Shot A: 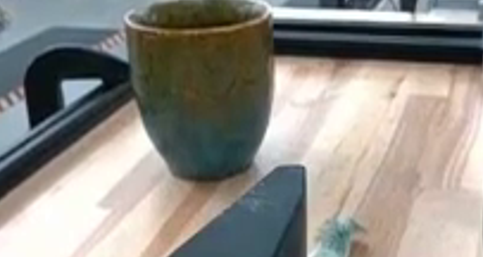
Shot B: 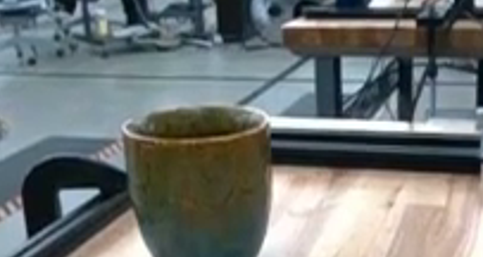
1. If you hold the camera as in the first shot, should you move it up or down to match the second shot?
up
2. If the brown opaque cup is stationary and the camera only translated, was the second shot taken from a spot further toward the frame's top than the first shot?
yes
